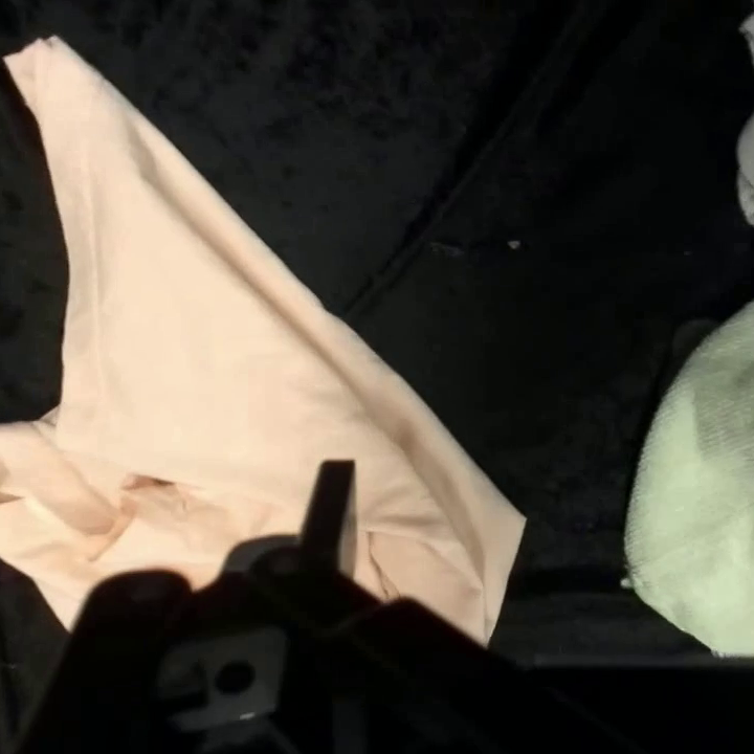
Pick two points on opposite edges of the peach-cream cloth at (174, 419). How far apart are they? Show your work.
Real size ≈ 16.9 cm
Edges: (21, 571), (308, 289)
Size in the image = √((308 − 21)² + (571 − 289)²) = 402 px
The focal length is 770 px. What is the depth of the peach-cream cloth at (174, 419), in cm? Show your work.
Depth = focal length × real size ÷ size in the image = 770 × 16.9 ÷ 402 = 32.4 cm
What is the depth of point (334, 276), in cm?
33.9
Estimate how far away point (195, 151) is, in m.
0.325
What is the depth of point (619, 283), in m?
0.337
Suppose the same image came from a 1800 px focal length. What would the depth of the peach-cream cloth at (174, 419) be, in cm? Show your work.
Depth = focal length × real size ÷ size in the image = 1800 × 16.9 ÷ 402 = 75.7 cm
